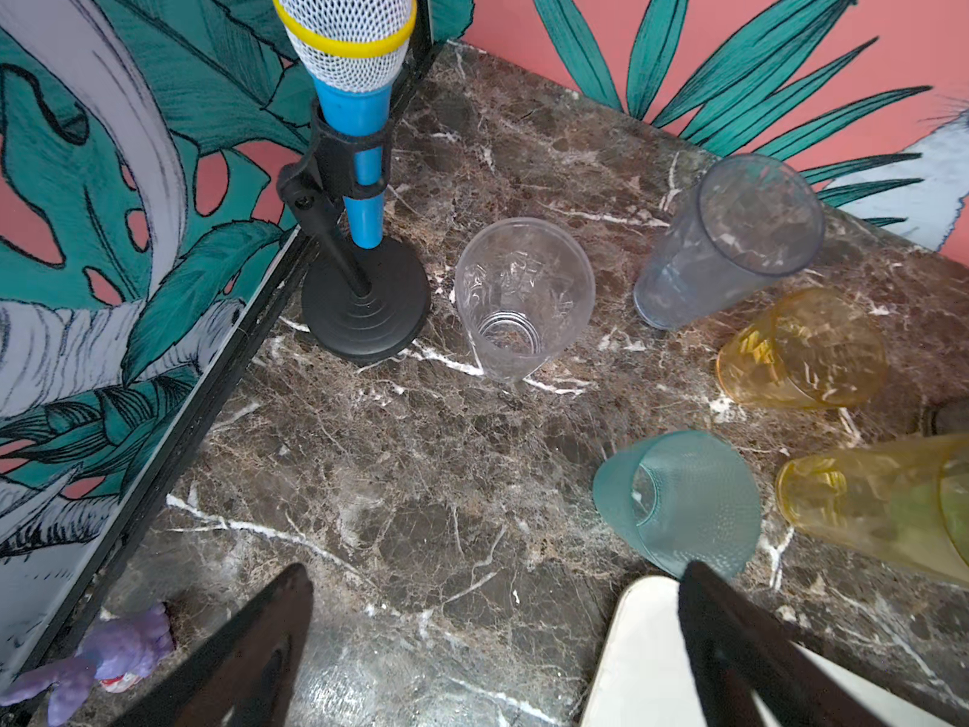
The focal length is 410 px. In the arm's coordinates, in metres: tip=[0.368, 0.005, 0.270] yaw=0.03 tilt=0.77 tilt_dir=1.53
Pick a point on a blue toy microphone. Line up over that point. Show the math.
Blue toy microphone: pixel (347, 36)
Spot straight below the gripper: (466, 514)
Error right in the picture ~ -0.050 m
Error up in the picture ~ 0.171 m
Picture right, in the arm's axes = (cos(yaw), sin(yaw)) = (cos(0.03), sin(0.03)) = (1.000, 0.030)
Picture up, in the arm's axes = (-sin(yaw), cos(yaw)) = (-0.030, 1.000)
Move = error right * picture right + error up * picture up = -0.050 * (1.000, 0.030) + 0.171 * (-0.030, 1.000) = (-0.055, 0.170) m
Goal = tip + move = (0.368, 0.005) + (-0.055, 0.170) = (0.313, 0.175) m
Length of the move = sqrt((-0.055)**2 + 0.170**2) = 0.179 m
Lined up already (within 0.02 m)? 0.179 >= 0.02, so no
